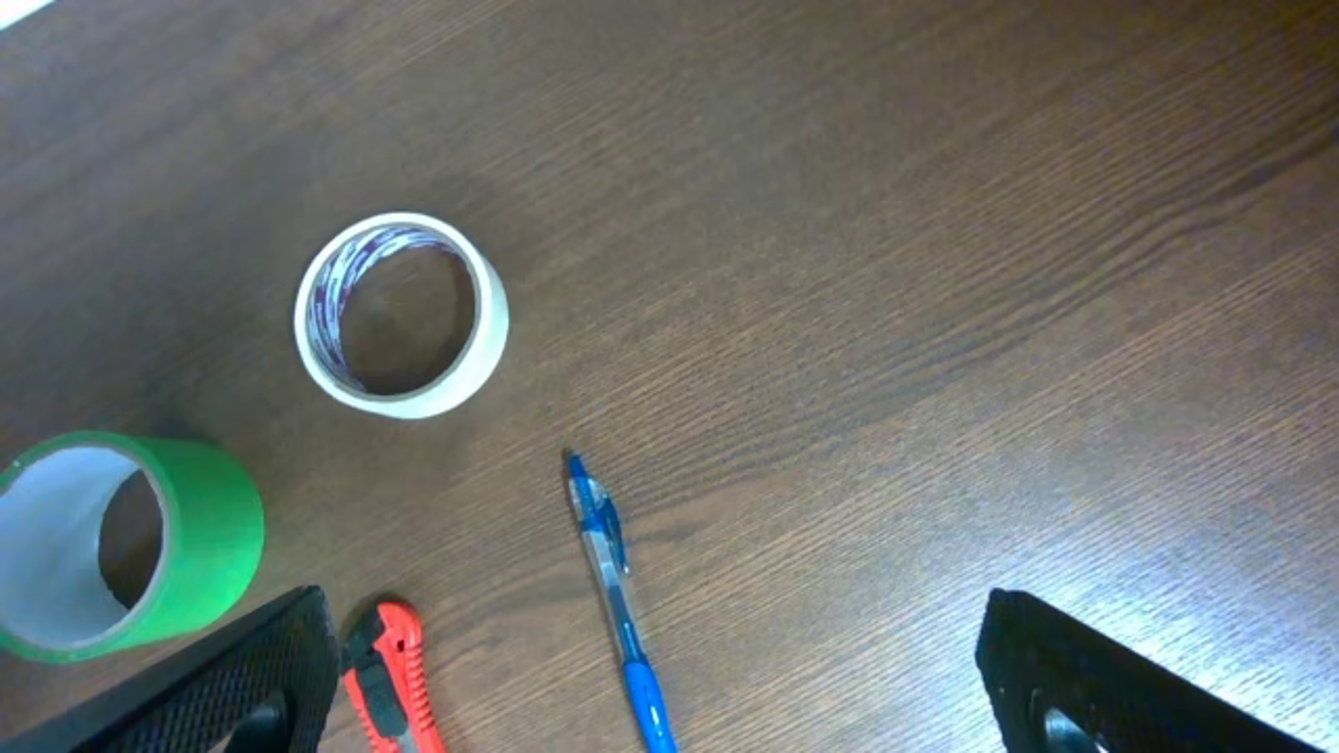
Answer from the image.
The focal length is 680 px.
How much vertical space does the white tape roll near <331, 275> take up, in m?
About 0.025 metres.
